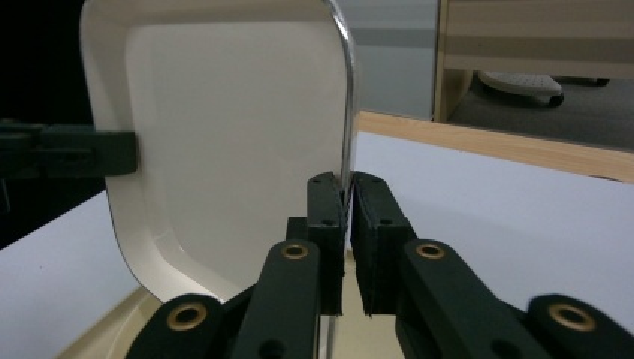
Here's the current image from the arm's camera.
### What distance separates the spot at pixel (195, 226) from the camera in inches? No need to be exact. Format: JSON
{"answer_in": 7}

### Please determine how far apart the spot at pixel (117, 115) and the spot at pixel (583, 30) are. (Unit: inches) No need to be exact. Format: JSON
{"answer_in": 55}

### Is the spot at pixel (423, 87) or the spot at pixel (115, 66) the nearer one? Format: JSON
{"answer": "spot at pixel (115, 66)"}

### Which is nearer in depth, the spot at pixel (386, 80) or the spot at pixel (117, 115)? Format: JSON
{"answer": "spot at pixel (117, 115)"}

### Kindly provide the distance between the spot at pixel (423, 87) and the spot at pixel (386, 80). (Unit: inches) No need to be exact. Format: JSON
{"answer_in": 7}

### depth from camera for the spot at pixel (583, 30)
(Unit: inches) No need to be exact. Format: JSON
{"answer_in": 42}

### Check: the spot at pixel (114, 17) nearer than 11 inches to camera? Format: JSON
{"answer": true}

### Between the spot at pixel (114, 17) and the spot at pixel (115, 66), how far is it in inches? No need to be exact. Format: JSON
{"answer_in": 1}

